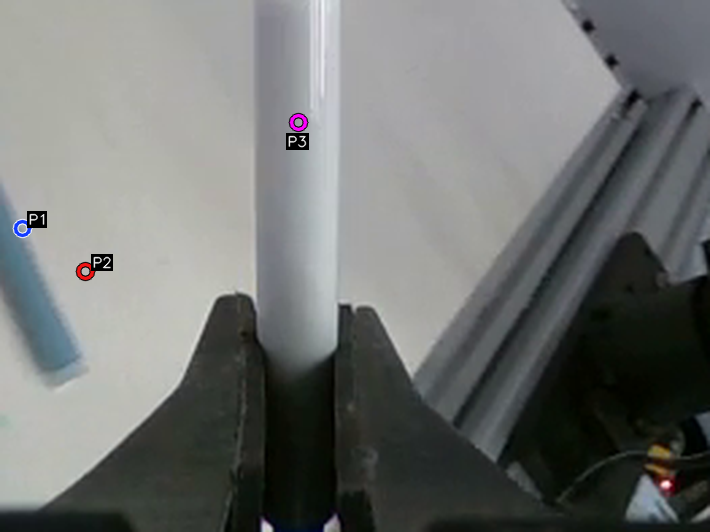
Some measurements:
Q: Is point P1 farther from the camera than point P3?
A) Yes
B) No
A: A
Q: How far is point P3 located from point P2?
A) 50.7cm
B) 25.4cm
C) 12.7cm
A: B
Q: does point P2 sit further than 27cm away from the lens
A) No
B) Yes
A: B
